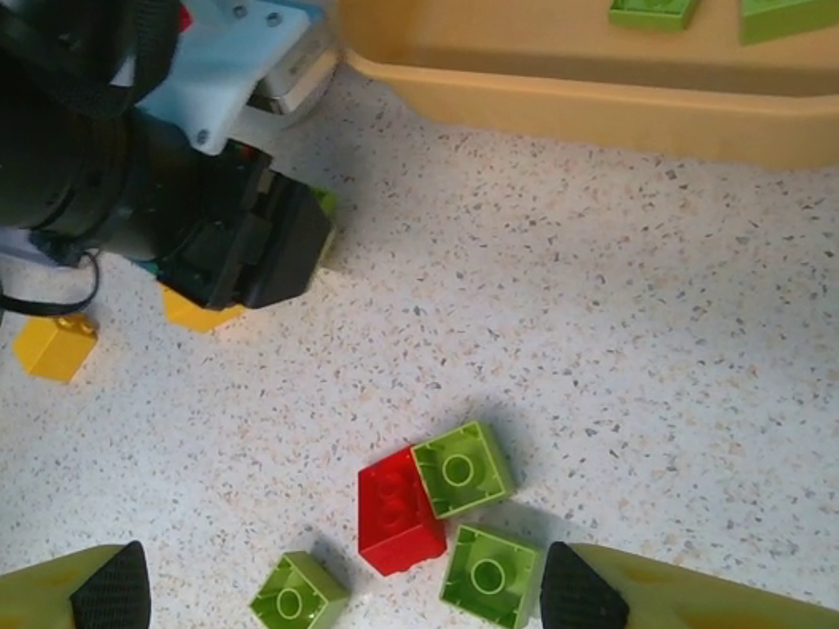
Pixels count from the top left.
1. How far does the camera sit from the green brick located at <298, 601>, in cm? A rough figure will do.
About 28 cm from the camera.
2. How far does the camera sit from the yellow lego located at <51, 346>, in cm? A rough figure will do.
About 40 cm from the camera.
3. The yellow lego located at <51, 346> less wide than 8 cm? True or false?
true
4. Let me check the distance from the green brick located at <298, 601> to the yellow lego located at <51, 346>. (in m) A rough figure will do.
Straight line: 0.23 m.
